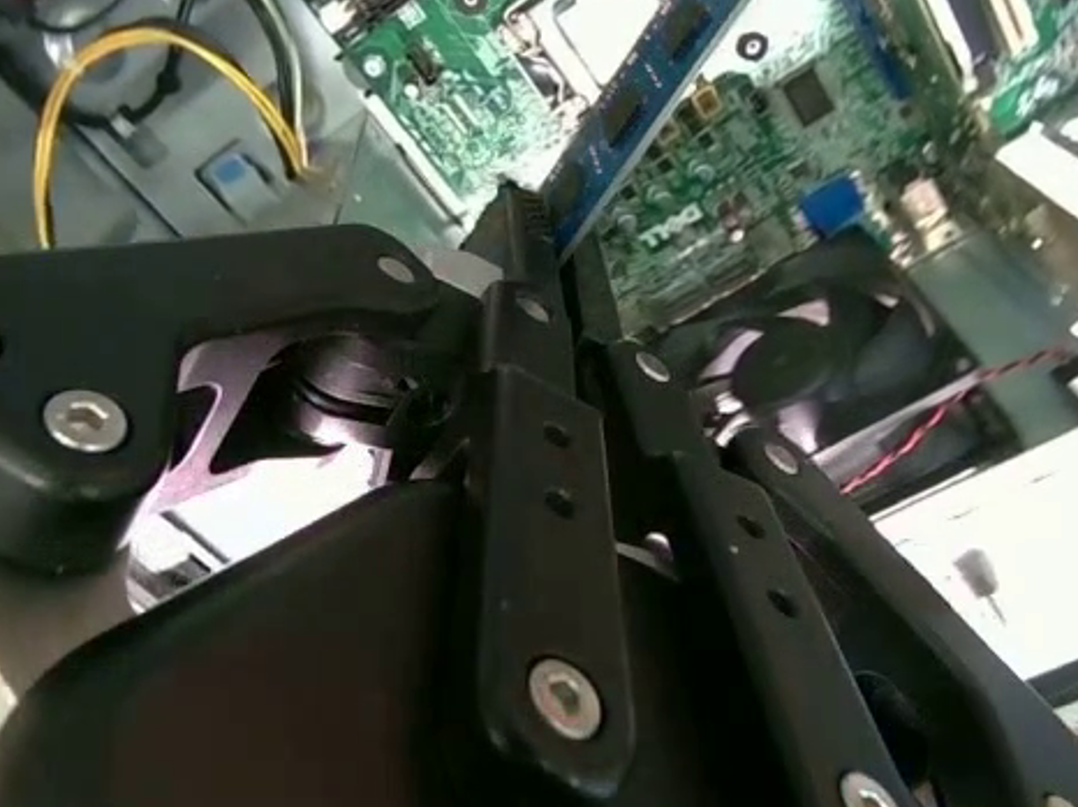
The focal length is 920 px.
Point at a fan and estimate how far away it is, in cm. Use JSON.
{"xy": [827, 345], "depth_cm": 28.8}
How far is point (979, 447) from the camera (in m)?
0.246
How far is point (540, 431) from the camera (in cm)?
9.4
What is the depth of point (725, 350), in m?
0.320
